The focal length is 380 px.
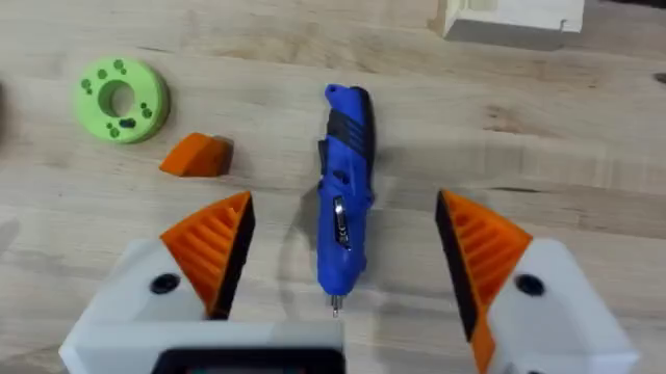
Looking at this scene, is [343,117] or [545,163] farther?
[545,163]

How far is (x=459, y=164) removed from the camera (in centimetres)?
39.4

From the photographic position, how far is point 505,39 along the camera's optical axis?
0.378 metres

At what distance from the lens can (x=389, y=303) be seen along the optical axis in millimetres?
397

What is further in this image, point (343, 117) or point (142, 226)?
point (142, 226)

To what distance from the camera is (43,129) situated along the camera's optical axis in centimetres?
40.5

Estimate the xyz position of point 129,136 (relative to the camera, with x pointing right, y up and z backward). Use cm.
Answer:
(-20.9, 4.5, -38.2)

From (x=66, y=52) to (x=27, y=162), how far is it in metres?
0.125

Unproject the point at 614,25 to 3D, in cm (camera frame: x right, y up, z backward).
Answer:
(28.3, 16.0, -38.9)

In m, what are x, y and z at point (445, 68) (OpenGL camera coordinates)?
(0.112, 0.118, -0.394)

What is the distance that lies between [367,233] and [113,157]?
0.280 meters

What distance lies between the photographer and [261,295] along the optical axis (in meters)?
0.400

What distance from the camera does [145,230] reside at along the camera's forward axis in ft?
1.322

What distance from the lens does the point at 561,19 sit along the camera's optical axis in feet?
1.116

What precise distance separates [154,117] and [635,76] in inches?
19.31

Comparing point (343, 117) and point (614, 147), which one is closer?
point (343, 117)

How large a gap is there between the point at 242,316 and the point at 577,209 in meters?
0.364

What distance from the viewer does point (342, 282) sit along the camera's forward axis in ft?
1.170

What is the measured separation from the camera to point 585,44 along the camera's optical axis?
39.0 cm

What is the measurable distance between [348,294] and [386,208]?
0.325 feet

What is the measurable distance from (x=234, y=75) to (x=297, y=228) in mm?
174
